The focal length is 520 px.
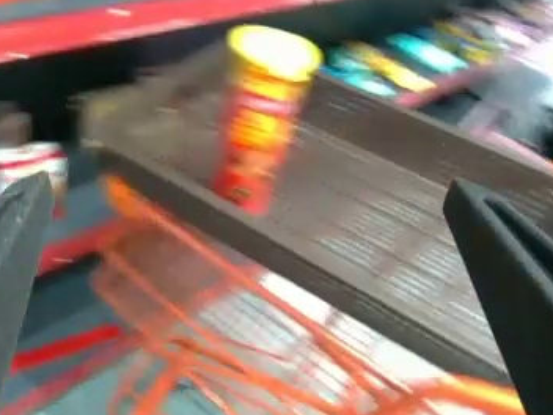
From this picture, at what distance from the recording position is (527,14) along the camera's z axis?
6.880ft

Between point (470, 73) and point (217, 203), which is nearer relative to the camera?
point (217, 203)

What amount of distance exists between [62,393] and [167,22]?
0.843m

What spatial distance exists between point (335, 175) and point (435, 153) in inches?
5.53

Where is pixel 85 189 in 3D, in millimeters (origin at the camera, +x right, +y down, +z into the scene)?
(-364, -35, 947)

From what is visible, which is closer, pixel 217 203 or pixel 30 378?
pixel 217 203

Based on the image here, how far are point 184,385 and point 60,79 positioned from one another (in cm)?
72.9

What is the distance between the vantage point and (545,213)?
730 millimetres

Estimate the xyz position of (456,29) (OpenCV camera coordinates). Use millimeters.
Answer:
(576, -586, 1781)

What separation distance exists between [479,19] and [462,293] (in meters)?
1.555

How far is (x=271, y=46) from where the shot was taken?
0.517 metres

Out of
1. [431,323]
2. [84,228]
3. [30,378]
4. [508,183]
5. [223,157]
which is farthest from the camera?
[30,378]

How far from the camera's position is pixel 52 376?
3.498 ft

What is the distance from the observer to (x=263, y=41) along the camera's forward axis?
1.701 ft

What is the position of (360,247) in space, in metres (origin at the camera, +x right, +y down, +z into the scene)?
(0.096, 0.047, 0.638)

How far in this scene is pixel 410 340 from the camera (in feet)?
1.681

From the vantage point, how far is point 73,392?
3.761 ft

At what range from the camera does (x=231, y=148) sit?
57.1cm

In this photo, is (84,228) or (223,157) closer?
(223,157)

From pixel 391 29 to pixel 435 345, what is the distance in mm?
1345

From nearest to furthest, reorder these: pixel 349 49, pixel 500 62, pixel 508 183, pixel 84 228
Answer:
pixel 508 183 → pixel 84 228 → pixel 349 49 → pixel 500 62

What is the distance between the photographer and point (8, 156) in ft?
2.537

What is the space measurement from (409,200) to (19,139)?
2.179ft
